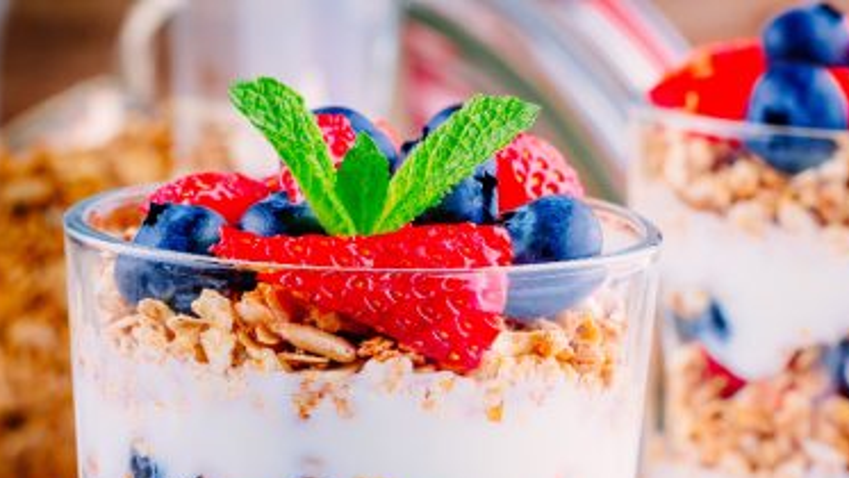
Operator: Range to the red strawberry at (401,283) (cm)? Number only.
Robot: 39.1
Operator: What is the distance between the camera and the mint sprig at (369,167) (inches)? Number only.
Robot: 15.7
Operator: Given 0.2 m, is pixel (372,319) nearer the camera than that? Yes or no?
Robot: No.
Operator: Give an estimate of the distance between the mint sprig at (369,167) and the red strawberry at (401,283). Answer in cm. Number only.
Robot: 1.8
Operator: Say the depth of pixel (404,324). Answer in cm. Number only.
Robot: 39.2
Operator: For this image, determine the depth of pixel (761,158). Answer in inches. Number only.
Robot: 19.2
